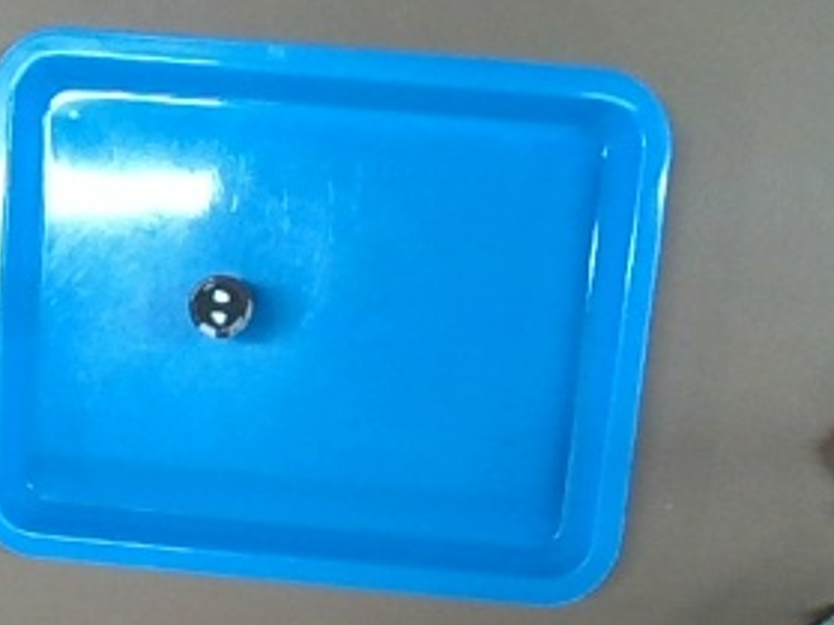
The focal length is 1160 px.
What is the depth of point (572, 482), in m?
0.599
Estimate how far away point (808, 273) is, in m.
0.587
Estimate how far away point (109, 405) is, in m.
0.611
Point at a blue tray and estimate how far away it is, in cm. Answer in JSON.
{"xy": [434, 222], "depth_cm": 59.0}
